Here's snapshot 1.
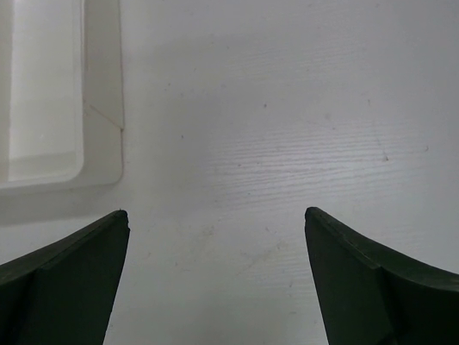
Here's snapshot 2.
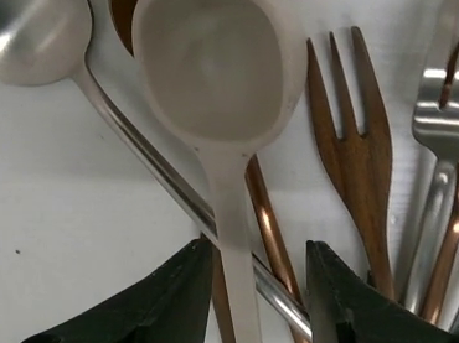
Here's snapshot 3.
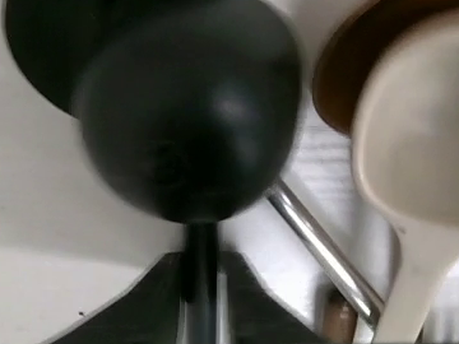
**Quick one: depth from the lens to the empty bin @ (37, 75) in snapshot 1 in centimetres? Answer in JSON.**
{"result_cm": 36.6}

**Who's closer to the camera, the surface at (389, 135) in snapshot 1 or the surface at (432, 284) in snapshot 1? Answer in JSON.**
{"result": "surface at (432, 284) in snapshot 1"}

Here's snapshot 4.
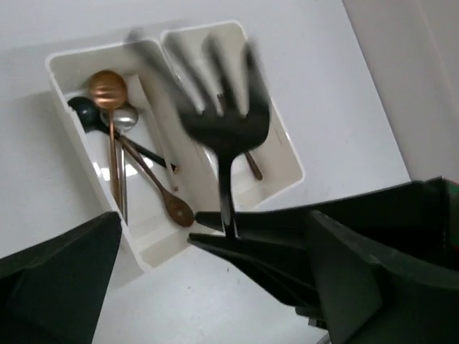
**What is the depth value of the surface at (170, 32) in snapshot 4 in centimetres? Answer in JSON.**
{"result_cm": 42.6}

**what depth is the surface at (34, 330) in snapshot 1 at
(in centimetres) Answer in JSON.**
{"result_cm": 7.7}

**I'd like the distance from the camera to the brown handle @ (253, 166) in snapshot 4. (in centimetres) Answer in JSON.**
{"result_cm": 55.5}

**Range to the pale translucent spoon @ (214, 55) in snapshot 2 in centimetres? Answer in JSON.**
{"result_cm": 12.7}

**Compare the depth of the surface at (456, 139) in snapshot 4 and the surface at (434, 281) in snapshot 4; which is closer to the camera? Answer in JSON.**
{"result": "surface at (434, 281) in snapshot 4"}

